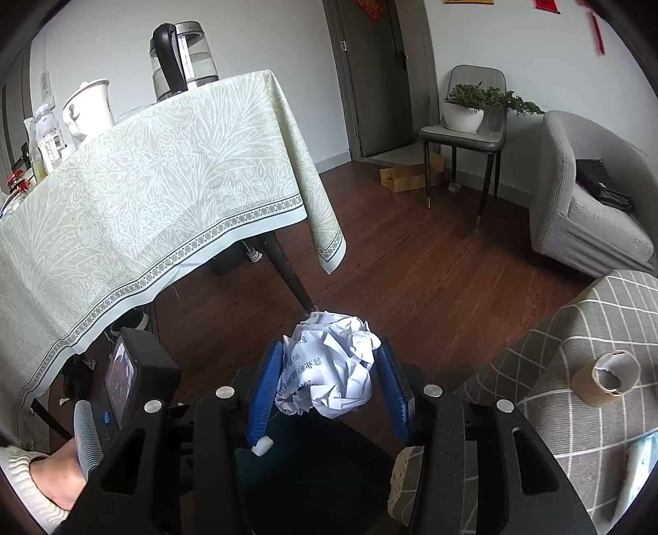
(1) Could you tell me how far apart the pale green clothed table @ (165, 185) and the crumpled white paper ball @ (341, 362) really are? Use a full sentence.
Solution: The distance of the pale green clothed table @ (165, 185) from the crumpled white paper ball @ (341, 362) is about 362 mm.
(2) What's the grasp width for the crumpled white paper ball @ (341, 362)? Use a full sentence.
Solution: A gripper closing on the crumpled white paper ball @ (341, 362) needs an opening of about 39 mm.
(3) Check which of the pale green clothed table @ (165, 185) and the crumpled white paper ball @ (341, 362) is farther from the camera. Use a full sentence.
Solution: Of the pair the pale green clothed table @ (165, 185) and the crumpled white paper ball @ (341, 362), the one farther out is the pale green clothed table.
